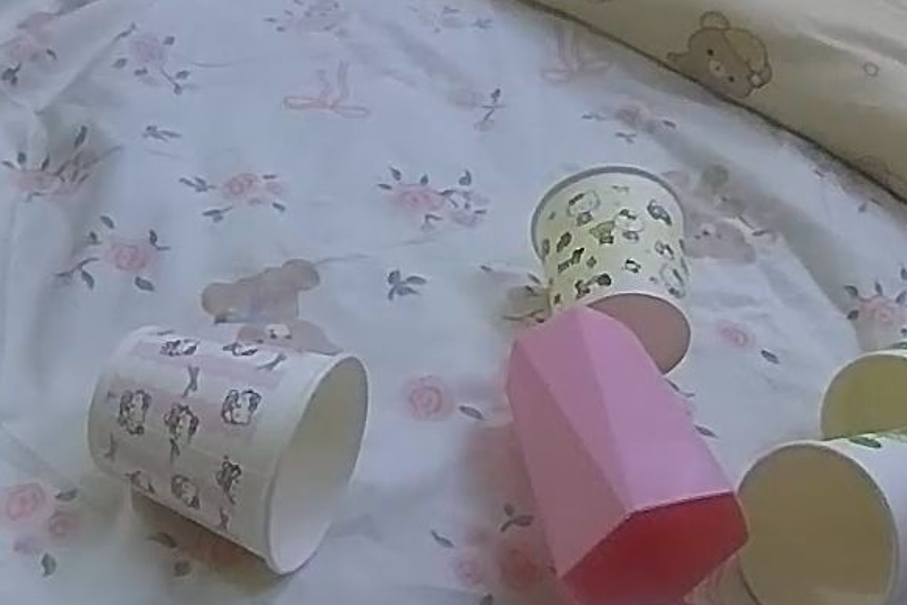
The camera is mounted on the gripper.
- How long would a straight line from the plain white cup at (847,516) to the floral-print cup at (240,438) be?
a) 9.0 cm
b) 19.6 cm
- b
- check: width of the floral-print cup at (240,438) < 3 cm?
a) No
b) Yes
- a
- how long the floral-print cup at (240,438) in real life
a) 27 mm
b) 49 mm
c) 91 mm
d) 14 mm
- c
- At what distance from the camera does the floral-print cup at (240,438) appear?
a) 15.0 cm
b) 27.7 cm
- b
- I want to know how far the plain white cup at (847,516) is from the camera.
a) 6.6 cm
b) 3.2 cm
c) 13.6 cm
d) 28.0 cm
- d
